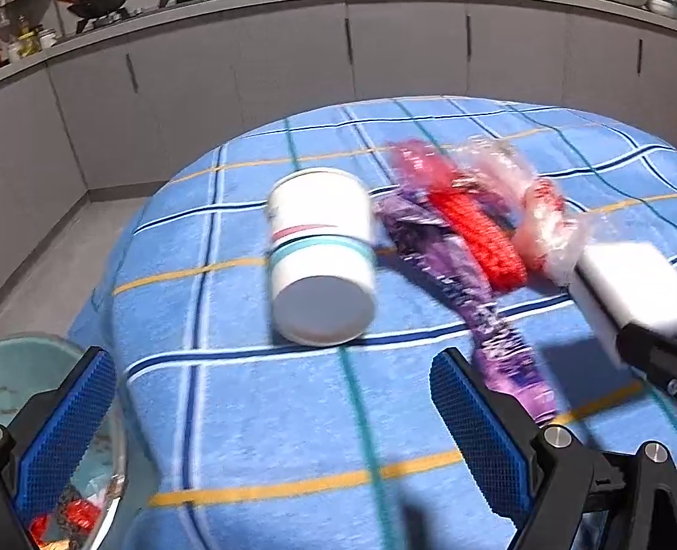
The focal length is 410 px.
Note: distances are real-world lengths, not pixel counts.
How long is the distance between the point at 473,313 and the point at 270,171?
244 mm

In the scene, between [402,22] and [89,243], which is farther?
[89,243]

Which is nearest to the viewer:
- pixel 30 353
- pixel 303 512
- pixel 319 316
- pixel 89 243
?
pixel 303 512

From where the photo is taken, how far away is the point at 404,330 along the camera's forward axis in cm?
22.8

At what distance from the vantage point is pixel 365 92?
1366 mm

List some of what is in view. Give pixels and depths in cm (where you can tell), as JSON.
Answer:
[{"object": "red mesh", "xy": [477, 236]}, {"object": "clear plastic bag", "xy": [535, 216]}, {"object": "table", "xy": [271, 467], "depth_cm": 15.8}, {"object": "cup", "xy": [320, 256], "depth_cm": 19.5}, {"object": "purple wrapper", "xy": [462, 295], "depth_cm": 23.3}]

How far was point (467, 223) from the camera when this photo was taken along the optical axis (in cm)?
27.0

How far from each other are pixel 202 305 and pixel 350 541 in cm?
16.2

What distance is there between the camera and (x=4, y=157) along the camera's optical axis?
1061 mm

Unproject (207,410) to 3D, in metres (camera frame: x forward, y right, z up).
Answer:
(0.179, -0.060, -0.065)

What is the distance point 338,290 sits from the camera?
7.58 inches

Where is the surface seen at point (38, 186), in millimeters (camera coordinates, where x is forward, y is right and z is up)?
(1265, -1175, 337)

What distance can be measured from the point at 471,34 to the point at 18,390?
1540 millimetres

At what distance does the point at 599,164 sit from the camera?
1.218ft

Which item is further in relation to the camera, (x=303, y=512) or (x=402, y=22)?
(x=402, y=22)

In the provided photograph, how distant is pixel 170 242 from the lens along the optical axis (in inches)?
11.62

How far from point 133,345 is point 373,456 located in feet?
0.498

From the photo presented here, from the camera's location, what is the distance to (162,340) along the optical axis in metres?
0.216
